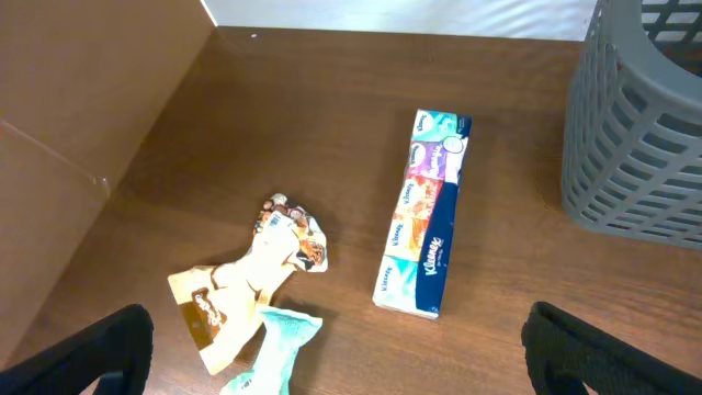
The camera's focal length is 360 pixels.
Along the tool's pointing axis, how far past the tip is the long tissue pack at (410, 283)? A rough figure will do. 10 in forward.
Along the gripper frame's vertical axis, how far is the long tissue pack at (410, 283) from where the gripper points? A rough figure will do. For the arm to point straight at the long tissue pack at (410, 283), its up/down shift in the tool frame is 7 in down.
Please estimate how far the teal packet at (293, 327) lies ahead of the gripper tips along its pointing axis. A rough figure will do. 10 in along the approach axis.
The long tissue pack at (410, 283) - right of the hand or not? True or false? True
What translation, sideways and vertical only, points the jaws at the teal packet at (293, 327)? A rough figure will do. Needs 3 in to the left and 10 in down to point at the teal packet at (293, 327).
